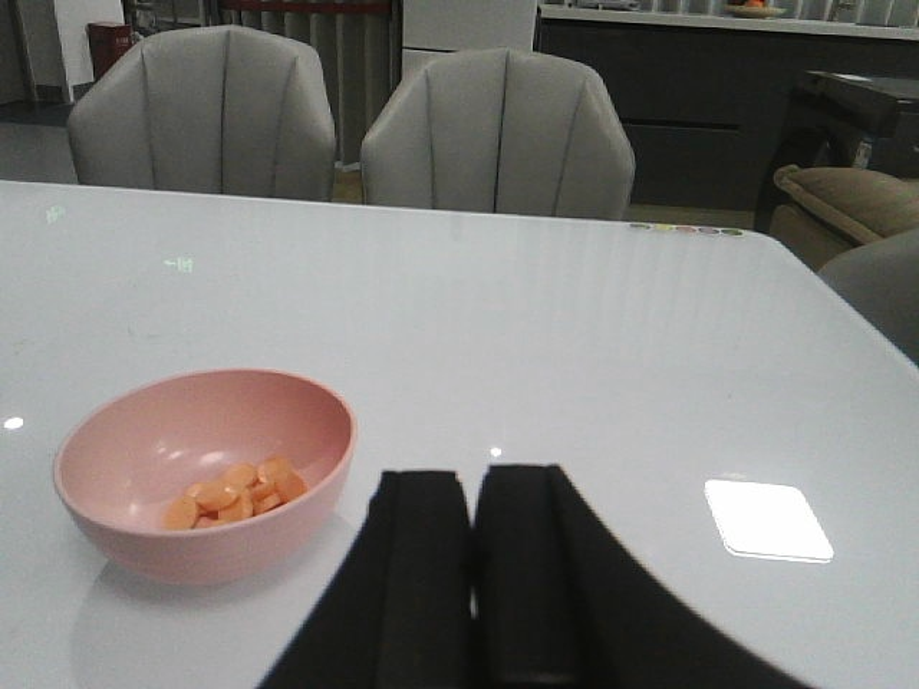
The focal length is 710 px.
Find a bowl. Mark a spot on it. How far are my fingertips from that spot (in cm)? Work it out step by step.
Where the fingertips would meet: at (473, 521), depth ≈ 11.7 cm
Bowl: at (174, 434), depth ≈ 37.3 cm
Forward = object depth − fingertip depth = 37.3 − 11.7 = 25.6 cm
Right of the fingertips ≈ -15.0 cm
Down from the fingertips ≈ 2.4 cm
Straight-line distance = √(forward² + right² + down²) = √(25.6² + (-15.0)² + 2.4²) = 29.8 cm
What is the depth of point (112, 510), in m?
0.332
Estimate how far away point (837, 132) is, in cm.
174.0
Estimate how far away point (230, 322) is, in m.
0.585
